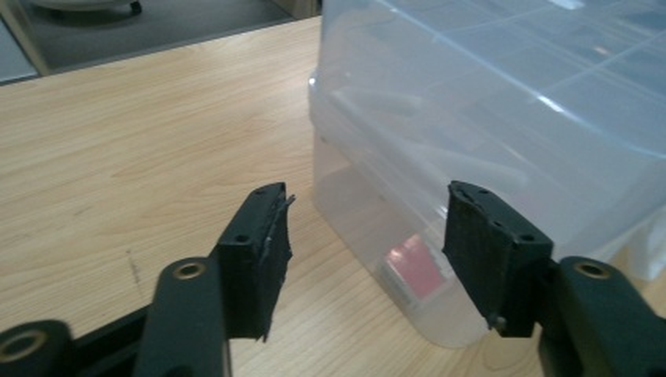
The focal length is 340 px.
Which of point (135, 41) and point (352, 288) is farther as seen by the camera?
point (135, 41)

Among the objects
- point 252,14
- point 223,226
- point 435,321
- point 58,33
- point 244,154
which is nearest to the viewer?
point 435,321

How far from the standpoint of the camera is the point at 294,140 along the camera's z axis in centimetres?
34.0

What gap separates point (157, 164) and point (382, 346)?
0.783ft

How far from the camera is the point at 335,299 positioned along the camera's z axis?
0.240 meters

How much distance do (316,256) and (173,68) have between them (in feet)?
0.967

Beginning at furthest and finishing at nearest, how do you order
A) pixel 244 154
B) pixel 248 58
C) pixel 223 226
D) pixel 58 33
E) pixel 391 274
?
pixel 58 33, pixel 248 58, pixel 244 154, pixel 223 226, pixel 391 274

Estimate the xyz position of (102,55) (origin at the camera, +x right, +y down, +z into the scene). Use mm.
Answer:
(-917, -530, 1352)

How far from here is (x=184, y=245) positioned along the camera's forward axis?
0.255 meters

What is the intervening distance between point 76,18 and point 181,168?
1.740 m

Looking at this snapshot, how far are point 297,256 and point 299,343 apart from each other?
6.3 centimetres

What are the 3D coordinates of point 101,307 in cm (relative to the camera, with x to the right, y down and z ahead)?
(-15.0, 7.8, 22.0)

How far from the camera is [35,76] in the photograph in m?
1.061

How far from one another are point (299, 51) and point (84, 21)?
158.9 centimetres

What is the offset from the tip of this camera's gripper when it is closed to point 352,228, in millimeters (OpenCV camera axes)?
(5, 24, 143)

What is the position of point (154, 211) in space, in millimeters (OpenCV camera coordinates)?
(-141, 19, 271)

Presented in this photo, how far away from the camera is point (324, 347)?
21.7cm

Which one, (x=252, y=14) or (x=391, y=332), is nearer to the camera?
(x=391, y=332)

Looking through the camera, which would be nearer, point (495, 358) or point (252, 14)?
point (495, 358)

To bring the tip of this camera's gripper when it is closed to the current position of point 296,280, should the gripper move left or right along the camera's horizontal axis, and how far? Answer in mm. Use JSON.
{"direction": "left", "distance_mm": 36}

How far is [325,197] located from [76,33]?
171.7 centimetres

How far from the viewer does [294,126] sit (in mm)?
354

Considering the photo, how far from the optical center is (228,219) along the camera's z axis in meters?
0.274

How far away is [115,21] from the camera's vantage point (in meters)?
1.536

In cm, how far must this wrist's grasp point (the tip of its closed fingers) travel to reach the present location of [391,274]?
13.7

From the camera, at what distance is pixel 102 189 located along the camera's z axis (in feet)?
0.912

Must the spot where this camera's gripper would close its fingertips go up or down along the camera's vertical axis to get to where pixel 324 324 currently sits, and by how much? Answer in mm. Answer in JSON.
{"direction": "down", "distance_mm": 85}
